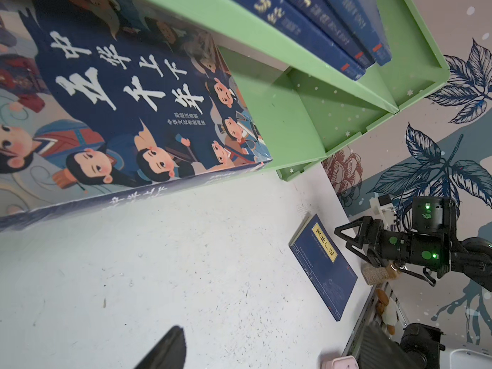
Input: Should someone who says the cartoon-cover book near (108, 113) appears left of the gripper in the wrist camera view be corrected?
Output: no
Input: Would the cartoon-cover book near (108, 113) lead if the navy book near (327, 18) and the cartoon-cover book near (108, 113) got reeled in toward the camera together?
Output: no
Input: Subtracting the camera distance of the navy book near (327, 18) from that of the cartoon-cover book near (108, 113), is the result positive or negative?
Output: positive
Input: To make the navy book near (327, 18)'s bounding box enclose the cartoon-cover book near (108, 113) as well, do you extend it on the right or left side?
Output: left
